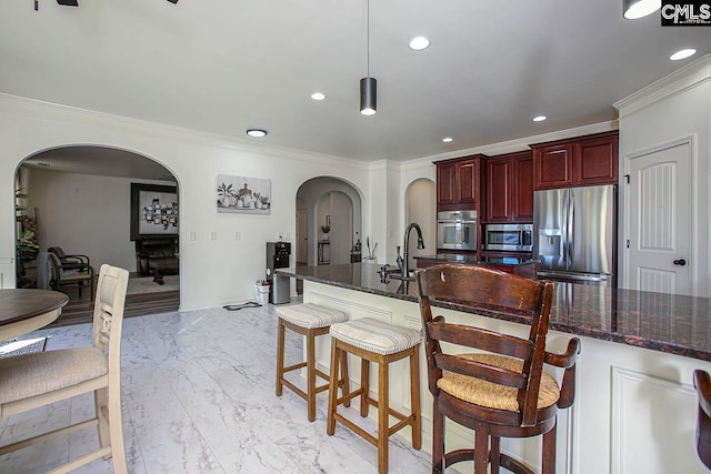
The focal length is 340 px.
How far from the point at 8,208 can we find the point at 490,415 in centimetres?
476

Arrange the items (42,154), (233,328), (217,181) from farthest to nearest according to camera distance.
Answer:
1. (42,154)
2. (217,181)
3. (233,328)

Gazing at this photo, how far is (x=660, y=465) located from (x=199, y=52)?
134 inches

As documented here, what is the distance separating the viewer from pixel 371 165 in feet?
22.2

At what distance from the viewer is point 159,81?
3117 millimetres

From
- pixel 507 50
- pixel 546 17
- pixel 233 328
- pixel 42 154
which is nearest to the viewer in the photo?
pixel 546 17

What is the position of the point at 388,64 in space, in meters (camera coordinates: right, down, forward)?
(0.27, -1.41, 2.79)

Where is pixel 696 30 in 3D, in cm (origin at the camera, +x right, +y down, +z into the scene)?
(232, -141, 233)

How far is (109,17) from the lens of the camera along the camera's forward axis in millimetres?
2207

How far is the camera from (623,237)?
12.2 ft

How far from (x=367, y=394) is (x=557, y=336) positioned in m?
1.17

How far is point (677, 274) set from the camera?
3018 millimetres

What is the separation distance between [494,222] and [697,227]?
2.41 meters

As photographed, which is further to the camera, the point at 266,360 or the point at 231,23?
the point at 266,360

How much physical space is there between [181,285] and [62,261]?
10.7 ft

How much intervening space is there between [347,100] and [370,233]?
11.7 ft

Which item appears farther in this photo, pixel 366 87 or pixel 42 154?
pixel 42 154

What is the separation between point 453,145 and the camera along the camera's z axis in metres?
5.50

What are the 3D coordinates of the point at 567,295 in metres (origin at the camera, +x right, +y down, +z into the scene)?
(0.98, 0.27, 1.58)

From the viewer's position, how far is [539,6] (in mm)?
2076

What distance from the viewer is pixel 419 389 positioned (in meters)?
1.74

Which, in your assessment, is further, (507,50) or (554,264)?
(554,264)

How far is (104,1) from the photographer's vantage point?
2066 mm
